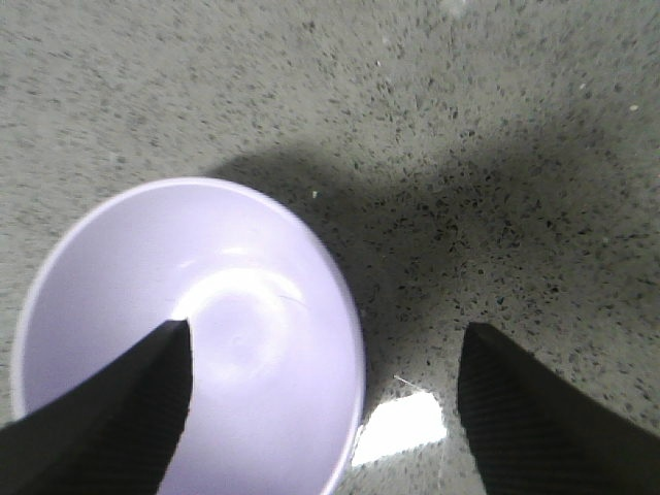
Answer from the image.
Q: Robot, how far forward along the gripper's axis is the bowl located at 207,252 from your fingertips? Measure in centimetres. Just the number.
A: 8.9
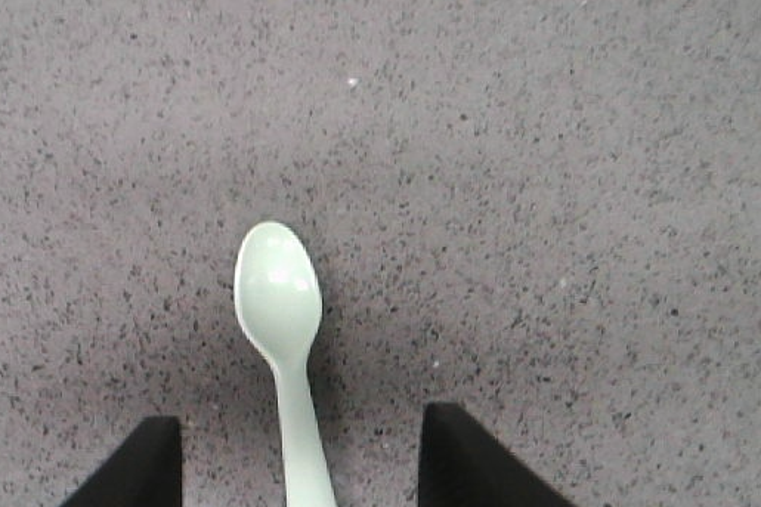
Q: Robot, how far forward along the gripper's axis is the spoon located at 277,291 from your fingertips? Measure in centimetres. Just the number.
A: 15.6
